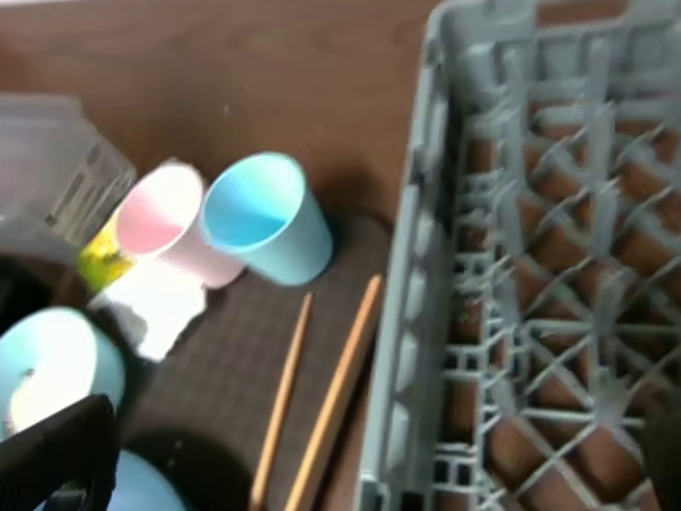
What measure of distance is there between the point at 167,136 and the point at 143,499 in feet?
1.18

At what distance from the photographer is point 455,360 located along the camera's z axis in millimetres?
327

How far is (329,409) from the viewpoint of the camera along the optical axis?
34.7 cm

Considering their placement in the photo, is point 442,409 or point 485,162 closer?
point 442,409

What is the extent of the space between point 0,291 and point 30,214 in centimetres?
13.1

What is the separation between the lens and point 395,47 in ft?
1.64

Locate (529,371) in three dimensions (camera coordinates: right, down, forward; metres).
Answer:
(0.117, 0.072, 0.307)

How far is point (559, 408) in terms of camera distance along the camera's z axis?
0.29 metres

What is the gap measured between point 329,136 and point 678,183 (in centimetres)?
28.8

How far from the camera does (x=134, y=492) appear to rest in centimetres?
35.4

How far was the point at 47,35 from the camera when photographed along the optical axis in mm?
761

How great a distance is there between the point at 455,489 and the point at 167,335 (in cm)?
24.9

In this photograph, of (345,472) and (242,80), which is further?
(242,80)

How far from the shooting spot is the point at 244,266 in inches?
16.60

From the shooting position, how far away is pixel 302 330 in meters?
0.38

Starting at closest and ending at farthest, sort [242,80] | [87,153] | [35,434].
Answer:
[35,434] → [87,153] → [242,80]

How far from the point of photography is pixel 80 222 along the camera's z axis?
48.9cm

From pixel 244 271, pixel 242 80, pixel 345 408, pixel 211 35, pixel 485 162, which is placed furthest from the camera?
pixel 211 35

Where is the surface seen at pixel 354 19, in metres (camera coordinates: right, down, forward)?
(0.016, -0.251, 0.539)

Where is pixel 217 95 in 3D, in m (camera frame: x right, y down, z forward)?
(-0.131, -0.173, 0.560)

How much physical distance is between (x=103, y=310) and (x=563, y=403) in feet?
1.26

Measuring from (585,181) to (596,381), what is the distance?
0.14 meters
